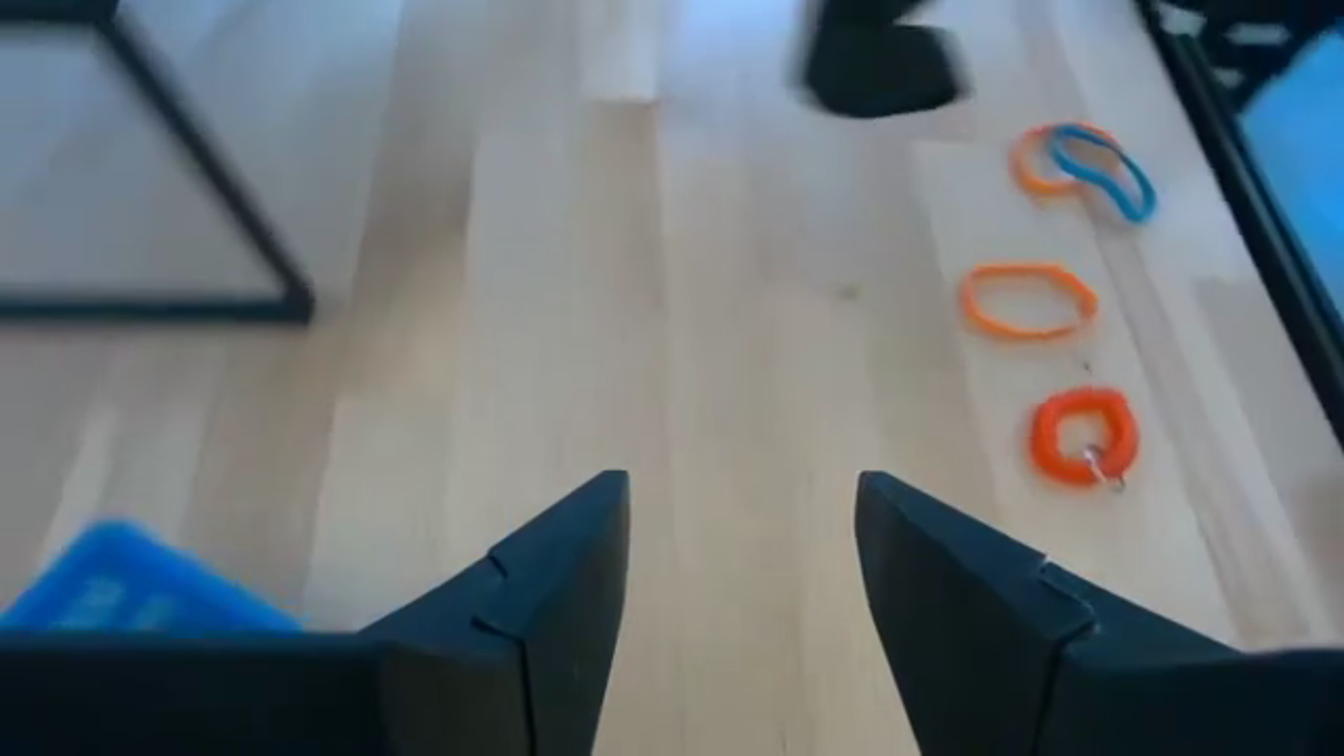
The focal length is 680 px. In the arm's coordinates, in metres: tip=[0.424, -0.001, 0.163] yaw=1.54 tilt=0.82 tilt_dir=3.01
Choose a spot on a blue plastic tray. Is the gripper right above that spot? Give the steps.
Blue plastic tray: pixel (122, 586)
Going straight down, the gripper lands at: (658, 633)
Error right in the image ≈ -0.173 m
Error up in the image ≈ 0.007 m
Image right, in the arm's axes = (cos(yaw), sin(yaw)) = (cos(1.54), sin(1.54)) = (0.031, 1.000)
Image up, in the arm's axes = (-sin(yaw), cos(yaw)) = (-1.000, 0.031)
Move = error right * image right + error up * image up = -0.173 * (0.031, 1.000) + 0.007 * (-1.000, 0.031) = (-0.012, -0.173) m
New position = tip + move = (0.424, -0.001) + (-0.012, -0.173) = (0.412, -0.174) m
Length of the move = sqrt((-0.012)^2 + (-0.173)^2) = 0.173 m
Lined up (within 0.02 m)? 0.173 >= 0.02, so no
